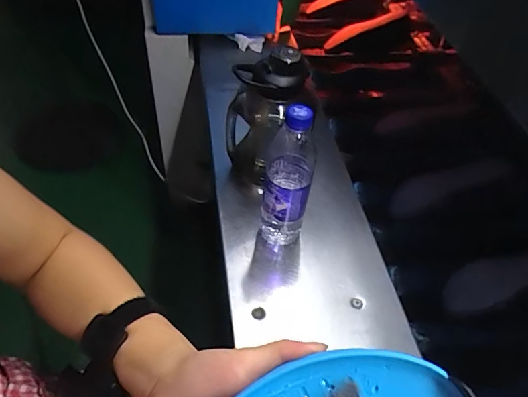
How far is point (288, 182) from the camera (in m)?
0.538
